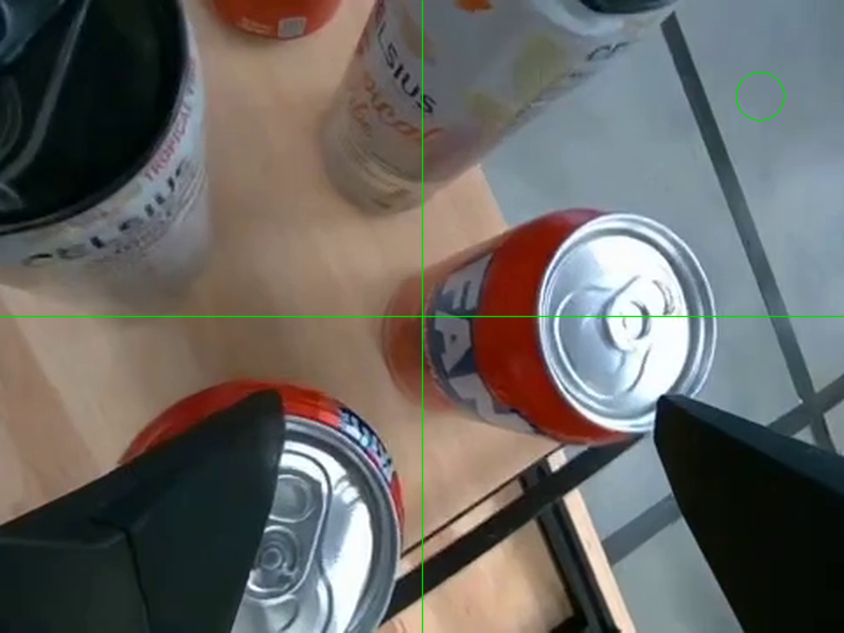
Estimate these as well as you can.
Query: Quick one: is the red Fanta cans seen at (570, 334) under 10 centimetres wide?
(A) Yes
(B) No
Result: A
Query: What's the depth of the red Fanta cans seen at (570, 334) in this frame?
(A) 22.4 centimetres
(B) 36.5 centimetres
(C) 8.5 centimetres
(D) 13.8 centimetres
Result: D
